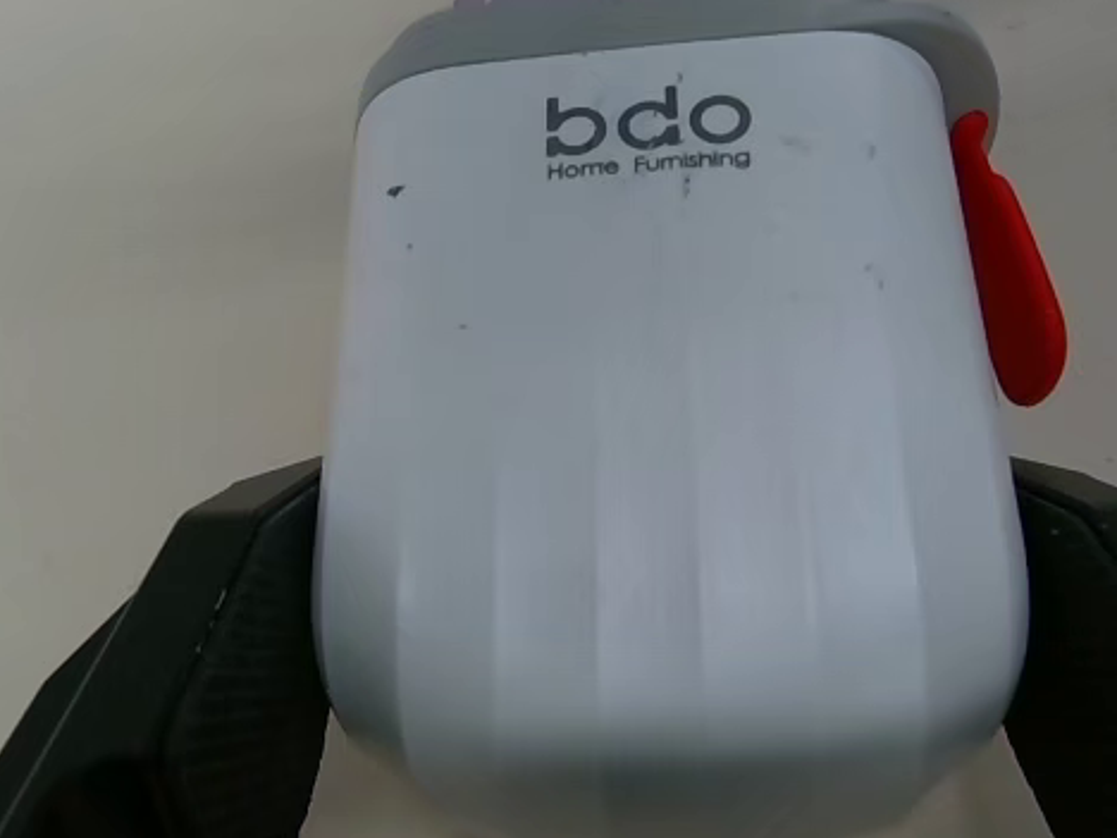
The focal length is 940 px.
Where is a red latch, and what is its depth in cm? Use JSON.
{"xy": [996, 261], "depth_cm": 10.2}
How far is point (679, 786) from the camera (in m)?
0.07
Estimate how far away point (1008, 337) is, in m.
0.10
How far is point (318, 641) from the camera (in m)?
0.08
